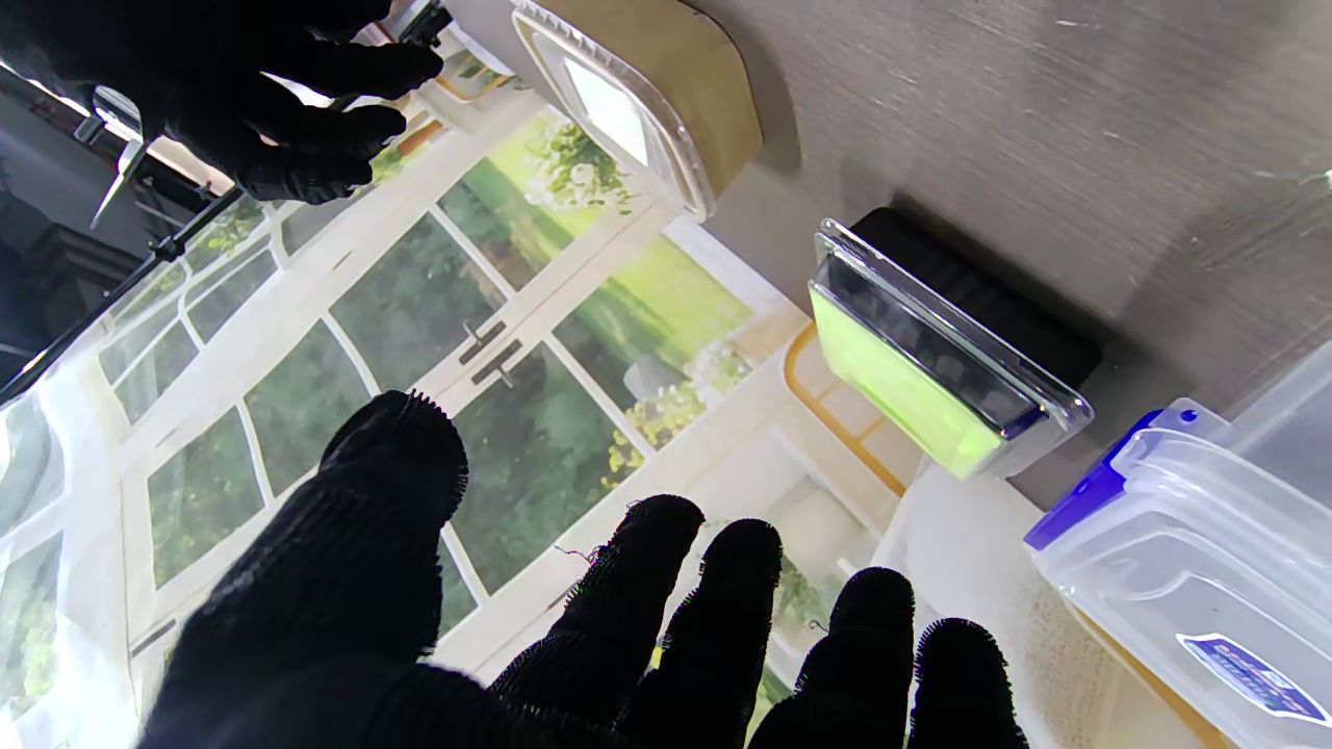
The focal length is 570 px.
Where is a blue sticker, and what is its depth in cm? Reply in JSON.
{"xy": [1255, 679], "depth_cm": 19.1}
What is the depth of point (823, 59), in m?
0.249
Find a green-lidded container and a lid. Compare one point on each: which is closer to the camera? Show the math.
Green-lidded container: at (987, 412), depth ~ 25.8 cm
Lid: at (604, 76), depth ~ 31.0 cm
Comparison: 25.8 < 31.0
Closer: green-lidded container
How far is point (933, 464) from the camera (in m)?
0.500
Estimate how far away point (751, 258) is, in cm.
58.5
